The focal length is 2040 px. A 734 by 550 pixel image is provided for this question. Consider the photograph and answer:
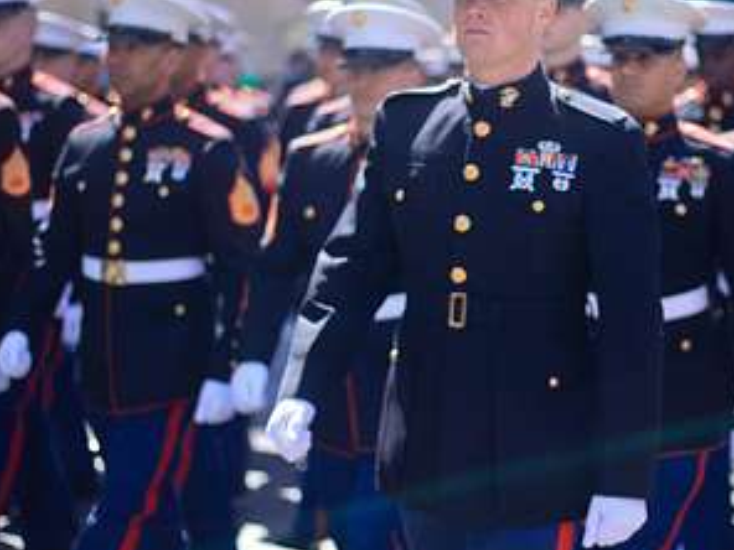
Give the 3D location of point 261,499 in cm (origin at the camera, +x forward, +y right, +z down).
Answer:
(1025, -53, 113)

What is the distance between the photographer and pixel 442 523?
14.9ft

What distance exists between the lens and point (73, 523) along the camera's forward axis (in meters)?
8.72

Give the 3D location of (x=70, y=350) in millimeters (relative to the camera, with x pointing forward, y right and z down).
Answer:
(9761, -1400, 359)

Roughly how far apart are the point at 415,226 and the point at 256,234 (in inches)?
81.6

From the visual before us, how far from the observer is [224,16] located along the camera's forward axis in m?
13.1

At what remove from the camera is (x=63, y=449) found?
10.0 metres

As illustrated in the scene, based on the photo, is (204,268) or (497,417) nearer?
(497,417)

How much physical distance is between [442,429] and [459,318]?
0.26 meters

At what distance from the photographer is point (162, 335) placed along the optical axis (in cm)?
660

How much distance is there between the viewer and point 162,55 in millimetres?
6740

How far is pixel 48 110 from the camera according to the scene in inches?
378

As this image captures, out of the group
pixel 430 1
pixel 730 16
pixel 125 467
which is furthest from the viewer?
pixel 430 1

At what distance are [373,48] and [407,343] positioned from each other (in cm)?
253

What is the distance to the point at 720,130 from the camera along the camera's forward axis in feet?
30.3

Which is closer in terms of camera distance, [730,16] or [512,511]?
[512,511]

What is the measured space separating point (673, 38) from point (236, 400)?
1793 millimetres

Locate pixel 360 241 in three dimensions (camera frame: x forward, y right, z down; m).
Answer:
(4.80, -0.01, -0.08)

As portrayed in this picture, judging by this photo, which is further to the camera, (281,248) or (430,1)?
(430,1)

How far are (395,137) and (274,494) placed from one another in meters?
5.78

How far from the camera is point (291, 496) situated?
33.8ft

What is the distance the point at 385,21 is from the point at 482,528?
2.93 m

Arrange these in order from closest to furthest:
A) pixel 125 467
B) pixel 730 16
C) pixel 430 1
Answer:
pixel 125 467 → pixel 730 16 → pixel 430 1
